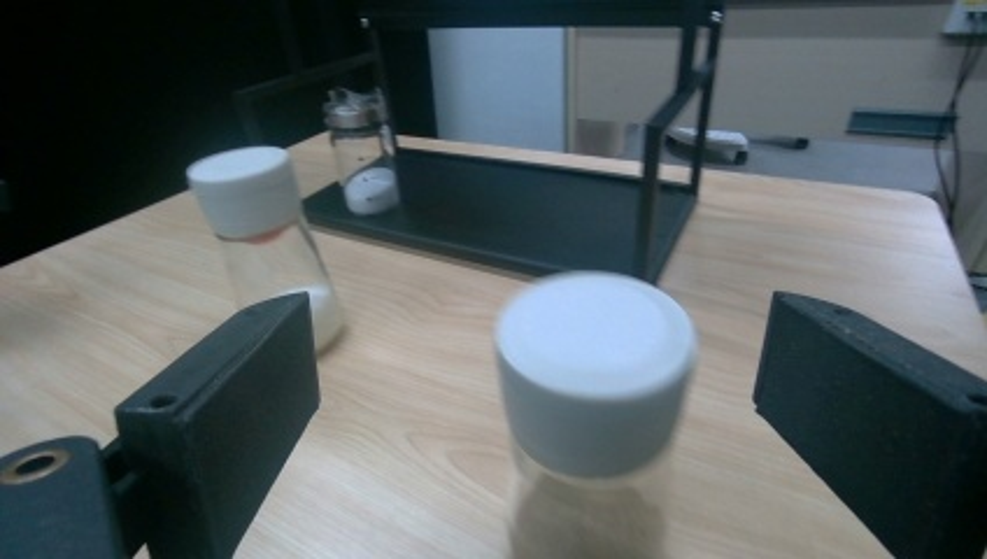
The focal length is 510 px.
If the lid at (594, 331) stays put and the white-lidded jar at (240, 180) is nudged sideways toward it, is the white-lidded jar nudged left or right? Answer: right
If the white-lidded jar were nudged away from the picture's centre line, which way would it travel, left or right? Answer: left
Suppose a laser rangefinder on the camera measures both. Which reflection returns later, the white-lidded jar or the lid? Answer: the white-lidded jar
